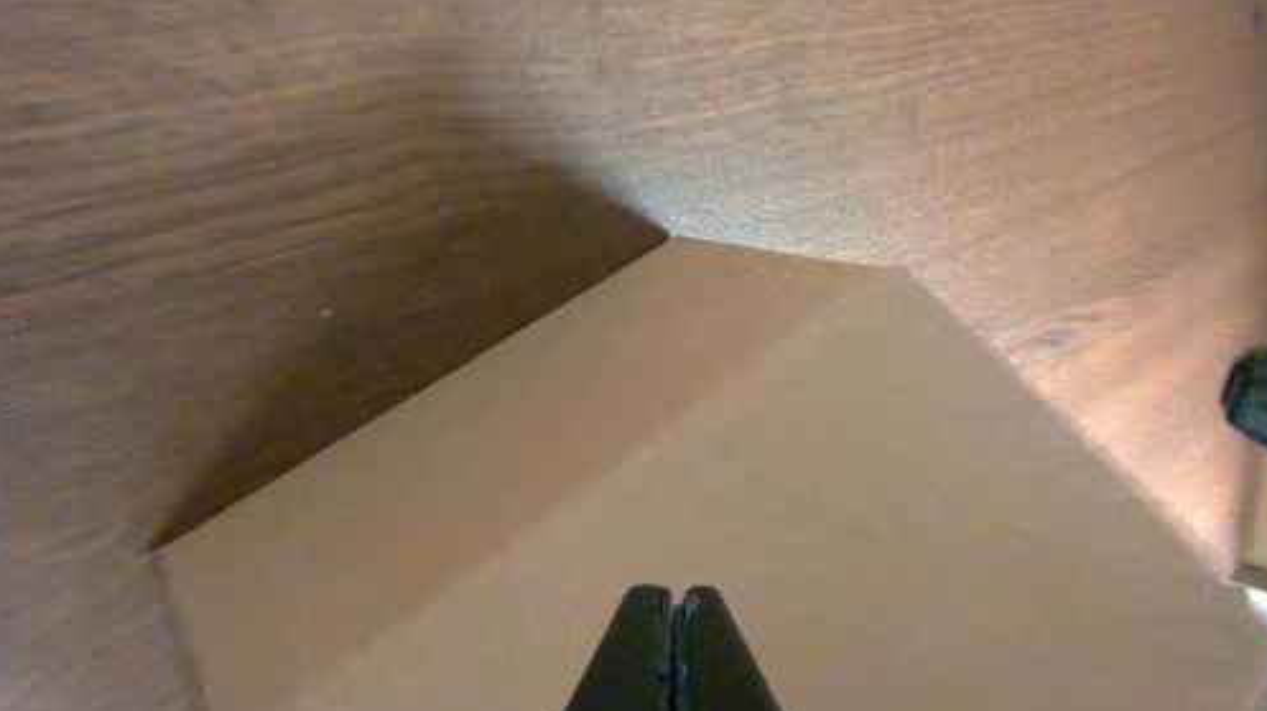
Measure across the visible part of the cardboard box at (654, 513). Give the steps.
Real span: about 23.2 cm
Endpoints: (225, 513), (1151, 513)
Span in the image = 1151 - 225 = 926 px
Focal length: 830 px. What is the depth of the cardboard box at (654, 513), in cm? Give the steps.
Distance from the camera = focal length * real span / span in the image = 830 * 23.2 / 926 = 20.8 cm
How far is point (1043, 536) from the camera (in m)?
0.177
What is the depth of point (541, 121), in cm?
26.6
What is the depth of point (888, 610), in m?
0.167
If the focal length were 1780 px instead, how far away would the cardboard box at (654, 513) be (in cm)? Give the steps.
Distance from the camera = focal length * real span / span in the image = 1780 * 23.2 / 926 = 44.6 cm
